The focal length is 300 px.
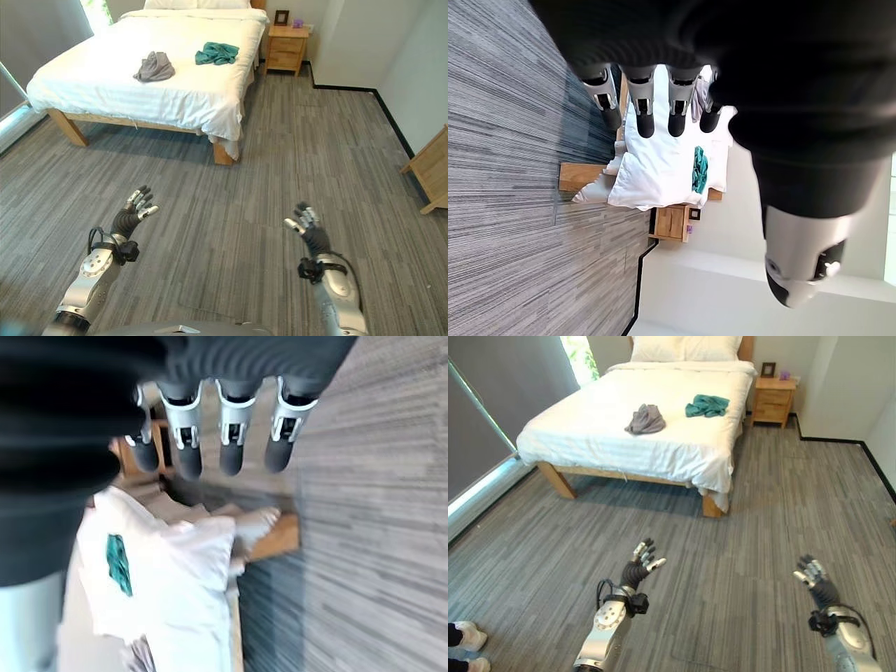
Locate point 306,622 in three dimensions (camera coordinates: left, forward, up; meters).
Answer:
(-0.298, 1.116, -0.436)

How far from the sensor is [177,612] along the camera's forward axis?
877 millimetres

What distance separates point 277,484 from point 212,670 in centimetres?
67.8

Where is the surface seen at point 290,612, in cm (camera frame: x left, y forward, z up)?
(-26.1, 119.4, -42.7)

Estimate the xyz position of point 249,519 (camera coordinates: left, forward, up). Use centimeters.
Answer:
(-7.8, 93.5, -4.6)

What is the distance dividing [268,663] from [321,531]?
0.791 meters

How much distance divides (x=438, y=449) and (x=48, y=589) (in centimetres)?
78.4

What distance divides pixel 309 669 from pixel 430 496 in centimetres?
78.2

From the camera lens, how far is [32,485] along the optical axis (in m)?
0.063

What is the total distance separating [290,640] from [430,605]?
0.623 m

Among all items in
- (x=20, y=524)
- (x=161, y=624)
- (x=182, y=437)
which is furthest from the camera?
(x=161, y=624)

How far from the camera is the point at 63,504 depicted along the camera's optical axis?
7.1 cm

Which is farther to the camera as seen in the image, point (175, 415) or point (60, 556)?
point (175, 415)

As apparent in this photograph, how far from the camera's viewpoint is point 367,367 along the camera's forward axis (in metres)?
0.790

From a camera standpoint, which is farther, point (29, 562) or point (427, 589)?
point (427, 589)

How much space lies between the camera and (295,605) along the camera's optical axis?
1.156 m

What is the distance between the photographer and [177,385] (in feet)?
0.301

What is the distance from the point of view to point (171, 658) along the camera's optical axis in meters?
0.886

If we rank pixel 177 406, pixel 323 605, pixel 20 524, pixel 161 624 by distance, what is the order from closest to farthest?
pixel 20 524 → pixel 177 406 → pixel 161 624 → pixel 323 605

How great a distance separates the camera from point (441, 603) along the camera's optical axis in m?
0.706

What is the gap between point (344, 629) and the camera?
3.163 feet

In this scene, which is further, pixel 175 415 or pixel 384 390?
pixel 384 390

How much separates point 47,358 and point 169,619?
2.986ft
